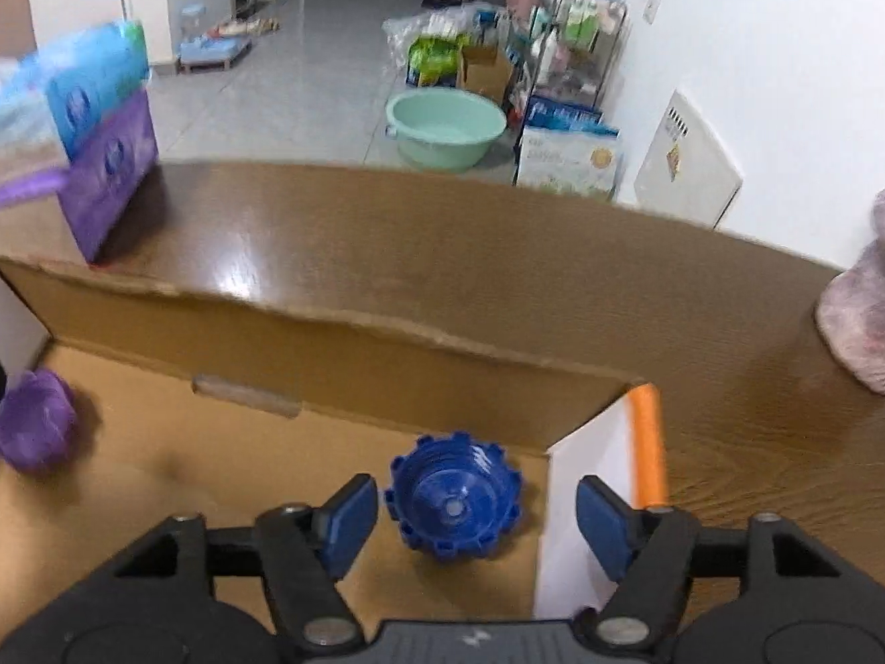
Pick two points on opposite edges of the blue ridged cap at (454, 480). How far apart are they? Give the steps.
Actual size ≈ 5.2 cm
Endpoints: (454, 433), (454, 560)
Size in the image = 560 − 433 = 127 px
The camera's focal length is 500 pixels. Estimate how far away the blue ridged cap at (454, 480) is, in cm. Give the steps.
Depth = focal length × actual size / size in the image = 500 × 5.2 / 127 = 20.5 cm
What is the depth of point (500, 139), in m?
1.688
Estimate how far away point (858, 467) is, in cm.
26.5
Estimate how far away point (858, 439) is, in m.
0.279
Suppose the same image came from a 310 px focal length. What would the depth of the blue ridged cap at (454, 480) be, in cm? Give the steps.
Depth = focal length × actual size / size in the image = 310 × 5.2 / 127 = 12.7 cm
